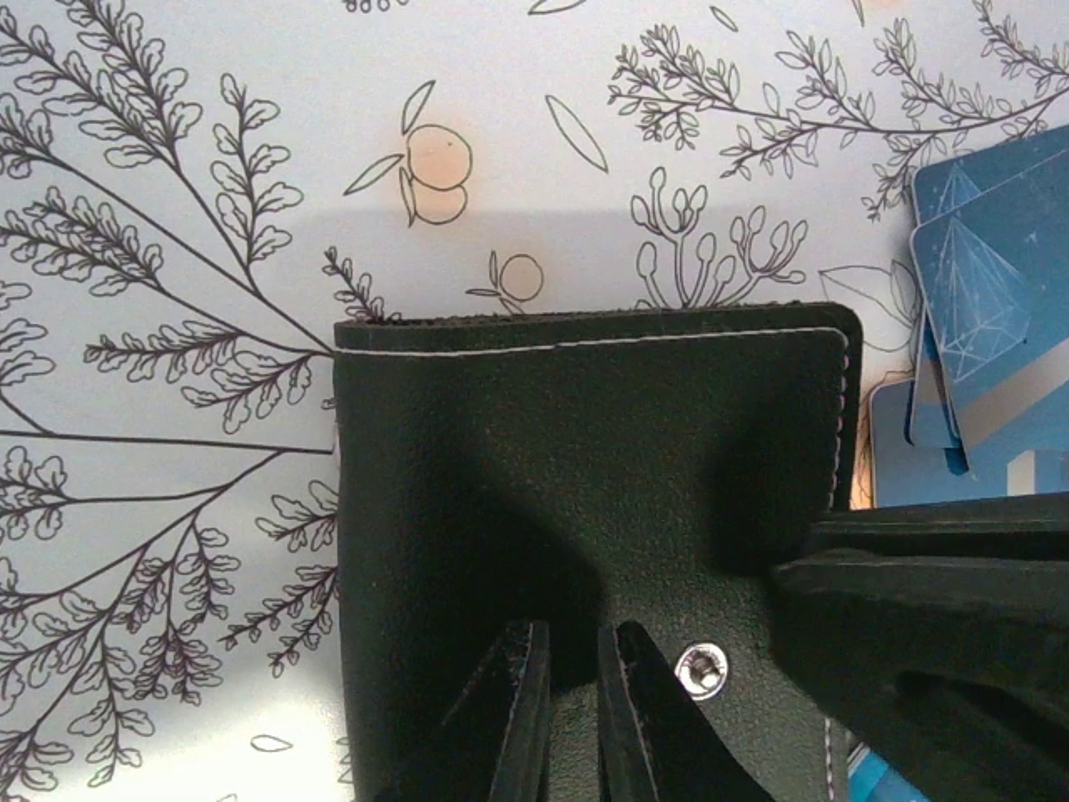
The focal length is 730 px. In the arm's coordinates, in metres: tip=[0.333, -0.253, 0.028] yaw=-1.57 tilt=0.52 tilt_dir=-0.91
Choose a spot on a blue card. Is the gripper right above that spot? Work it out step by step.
Blue card: at (1058, 266)
Where the gripper would land: (570, 654)
Error right in the picture ≈ 0.119 m
Error up in the picture ≈ 0.053 m
Picture right, in the arm's axes = (cos(yaw), sin(yaw)) = (cos(-1.57), sin(-1.57)) = (0.001, -1.000)
Picture up, in the arm's axes = (-sin(yaw), cos(yaw)) = (1.000, 0.001)
Move = error right × picture right + error up × picture up = 0.119 × (0.001, -1.000) + 0.053 × (1.000, 0.001) = (0.053, -0.119) m
New position = tip + move = (0.333, -0.253) + (0.053, -0.119) = (0.386, -0.372) m
Distance to move = √(0.053² + (-0.119)²) = 0.130 m
Lined up (within 0.02 m)? 0.130 ≥ 0.02, so no
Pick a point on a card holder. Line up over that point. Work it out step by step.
Card holder: at (602, 458)
Where the gripper would land: (570, 654)
Error right in the picture ≈ 0.004 m
Error up in the picture ≈ 0.027 m
Picture right, in the arm's axes = (cos(yaw), sin(yaw)) = (cos(-1.57), sin(-1.57)) = (0.001, -1.000)
Picture up, in the arm's axes = (-sin(yaw), cos(yaw)) = (1.000, 0.001)
Move = error right × picture right + error up × picture up = 0.004 × (0.001, -1.000) + 0.027 × (1.000, 0.001) = (0.027, -0.004) m
New position = tip + move = (0.333, -0.253) + (0.027, -0.004) = (0.360, -0.257) m
Distance to move = √(0.027² + (-0.004)²) = 0.027 m
Lined up already (within 0.02 m)? 0.027 ≥ 0.02, so no
